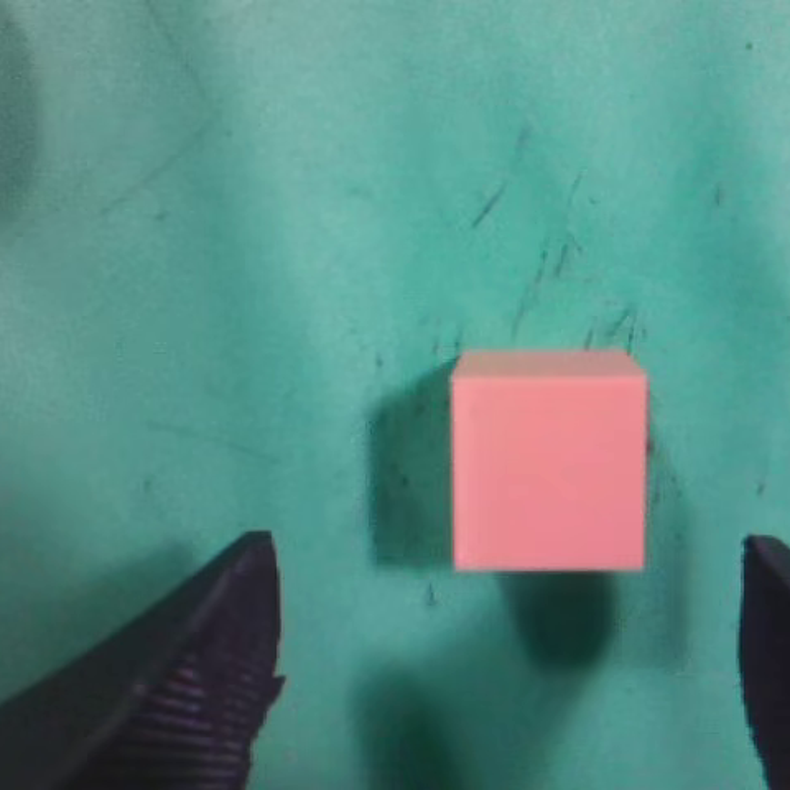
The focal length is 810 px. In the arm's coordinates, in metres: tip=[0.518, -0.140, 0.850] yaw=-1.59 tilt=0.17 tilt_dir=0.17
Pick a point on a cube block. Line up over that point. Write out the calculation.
Cube block: pixel (552, 458)
Going straight down, the gripper lands at: (504, 524)
Error right in the picture ≈ 0.007 m
Error up in the picture ≈ 0.010 m
Picture right, in the arm's axes = (cos(yaw), sin(yaw)) = (cos(-1.59), sin(-1.59)) = (-0.019, -1.000)
Picture up, in the arm's axes = (-sin(yaw), cos(yaw)) = (1.000, -0.019)
Move = error right × picture right + error up × picture up = 0.007 × (-0.019, -1.000) + 0.010 × (1.000, -0.019) = (0.010, -0.007) m
New position = tip + move = (0.518, -0.140) + (0.010, -0.007) = (0.528, -0.147) m
Length of the move = √(0.010² + (-0.007)²) = 0.012 m
Lined up to begin with (within 0.02 m)? 0.012 < 0.02, so yes
